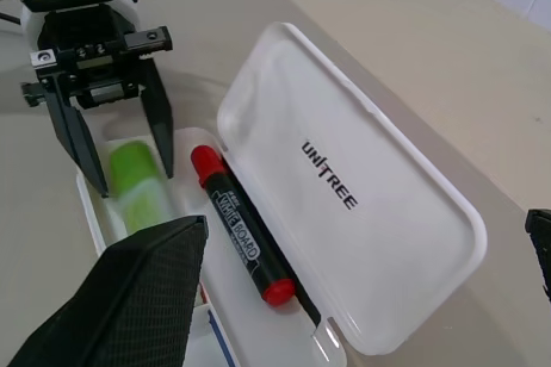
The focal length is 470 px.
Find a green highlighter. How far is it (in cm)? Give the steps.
Location: (142, 198)
Opposite edges: (114, 193), (161, 176)
Size in pixels = √((161 - 114)² + (193 - 176)²) = 50 px
True size ≈ 2.8 cm
Distance = focal length · true size / size in pixels = 470 · 2.8 / 50 = 26.3 cm
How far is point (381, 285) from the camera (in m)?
0.208
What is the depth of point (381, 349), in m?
0.208
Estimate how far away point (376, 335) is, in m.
0.209
